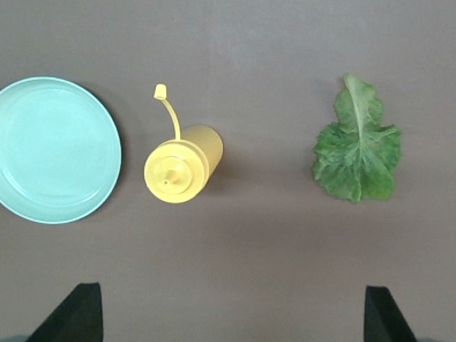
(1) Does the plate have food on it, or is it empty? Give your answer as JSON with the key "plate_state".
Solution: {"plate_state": "empty"}
(2) For the lettuce at (356, 148), what's the left/right correction for the gripper in mm? Roughly is fine. Positive means left.
Solution: -132
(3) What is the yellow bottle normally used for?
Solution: It is normally used for squeezing out sauces or condiments such as mustard.
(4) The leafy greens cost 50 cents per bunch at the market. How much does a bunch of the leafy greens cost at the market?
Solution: A bunch of the leafy greens costs 50 cents.
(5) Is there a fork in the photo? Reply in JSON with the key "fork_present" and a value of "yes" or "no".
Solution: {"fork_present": "no"}
